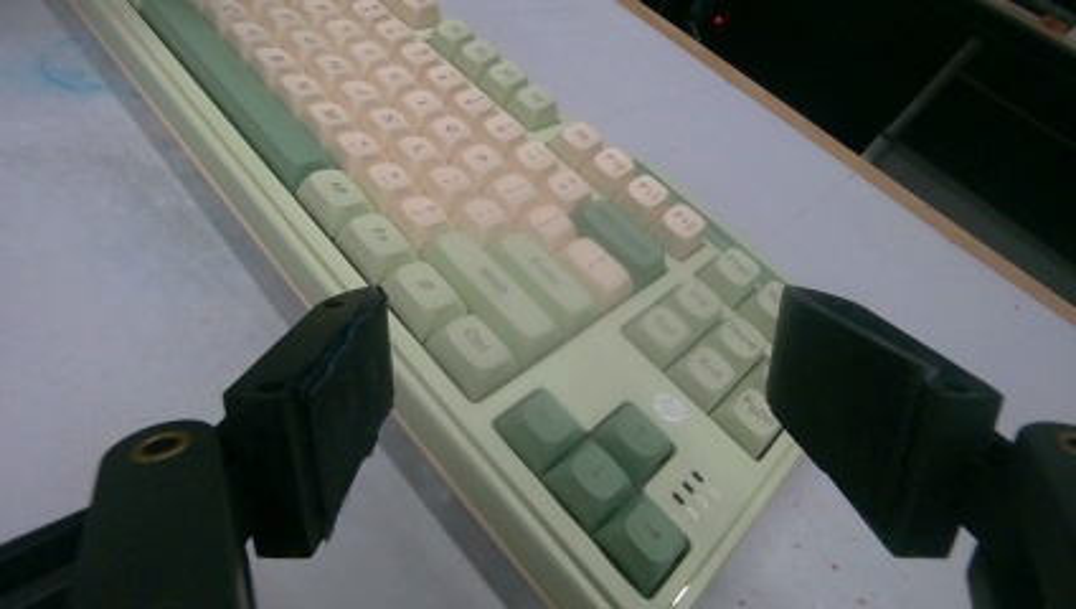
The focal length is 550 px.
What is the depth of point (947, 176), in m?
1.39
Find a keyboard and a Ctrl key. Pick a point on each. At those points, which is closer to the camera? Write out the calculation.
Keyboard: at (412, 178), depth ≈ 19.5 cm
Ctrl key: at (475, 361), depth ≈ 15.1 cm
Comparison: 15.1 < 19.5
Closer: Ctrl key
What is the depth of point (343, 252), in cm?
17.1
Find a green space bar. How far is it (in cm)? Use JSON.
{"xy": [277, 138], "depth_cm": 18.5}
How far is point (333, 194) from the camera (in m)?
0.17
